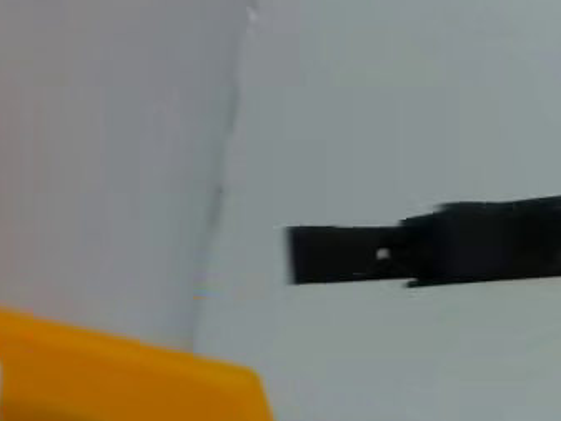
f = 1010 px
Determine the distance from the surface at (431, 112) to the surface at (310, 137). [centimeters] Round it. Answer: 10 cm
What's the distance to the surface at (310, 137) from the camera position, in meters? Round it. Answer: 0.86 m
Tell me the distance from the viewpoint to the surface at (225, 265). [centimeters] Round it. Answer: 88 cm
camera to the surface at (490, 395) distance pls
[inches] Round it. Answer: 32 in
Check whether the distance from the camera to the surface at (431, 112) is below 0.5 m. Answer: No
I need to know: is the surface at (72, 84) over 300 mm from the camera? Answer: Yes
